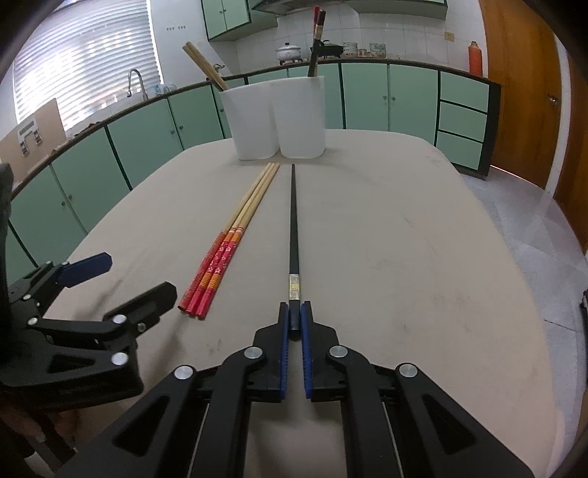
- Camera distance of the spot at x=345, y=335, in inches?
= 4.6
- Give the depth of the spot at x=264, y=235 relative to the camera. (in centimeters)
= 18.9
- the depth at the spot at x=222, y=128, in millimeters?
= 1698
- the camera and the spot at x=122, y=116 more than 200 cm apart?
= No.
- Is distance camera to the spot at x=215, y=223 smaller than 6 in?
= No.
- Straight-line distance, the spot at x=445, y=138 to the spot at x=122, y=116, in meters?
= 2.220
